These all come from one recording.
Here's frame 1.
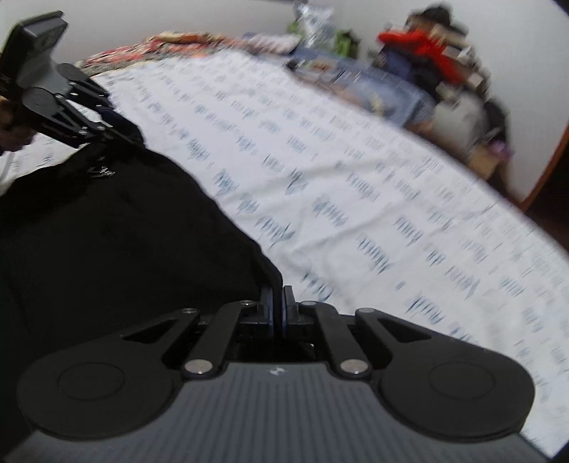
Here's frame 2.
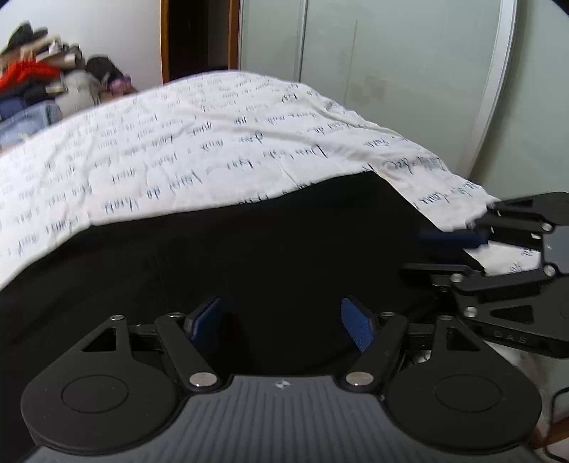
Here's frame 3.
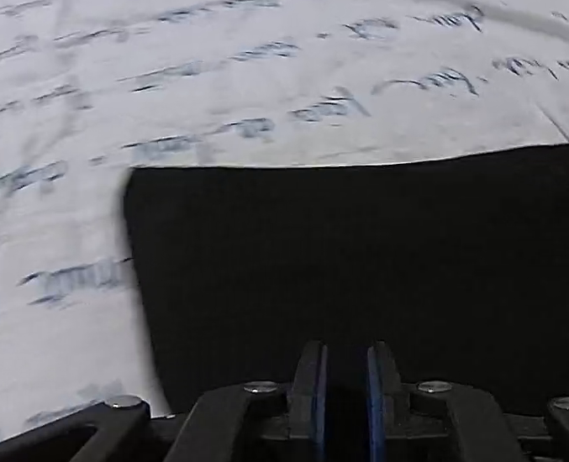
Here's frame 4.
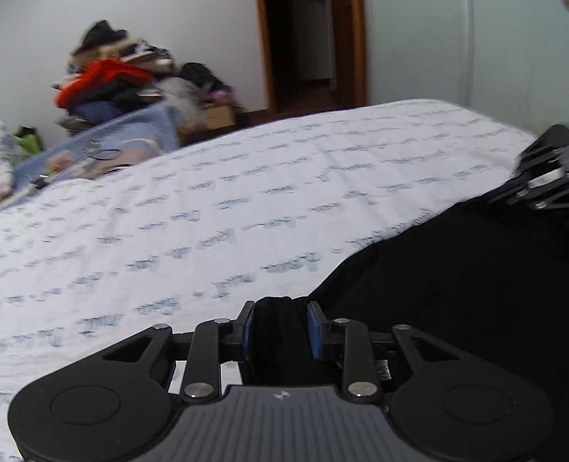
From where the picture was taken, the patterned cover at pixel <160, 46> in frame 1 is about 1.002m away.
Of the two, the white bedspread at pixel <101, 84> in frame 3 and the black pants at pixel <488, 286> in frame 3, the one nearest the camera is the black pants.
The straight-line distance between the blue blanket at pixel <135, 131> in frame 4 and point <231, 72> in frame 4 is 1.782m.
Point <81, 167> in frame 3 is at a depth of 0.287m.
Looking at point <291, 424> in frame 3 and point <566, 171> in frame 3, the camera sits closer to point <291, 424> in frame 3.
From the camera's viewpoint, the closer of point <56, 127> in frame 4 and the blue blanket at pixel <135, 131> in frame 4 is the blue blanket at pixel <135, 131> in frame 4.
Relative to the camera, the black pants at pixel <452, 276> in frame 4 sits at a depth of 0.194m.
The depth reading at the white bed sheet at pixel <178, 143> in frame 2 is 0.344m.
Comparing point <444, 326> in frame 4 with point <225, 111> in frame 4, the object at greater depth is point <225, 111> in frame 4.
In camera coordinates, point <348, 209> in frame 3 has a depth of 0.248m.
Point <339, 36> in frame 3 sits 0.354m from the camera.
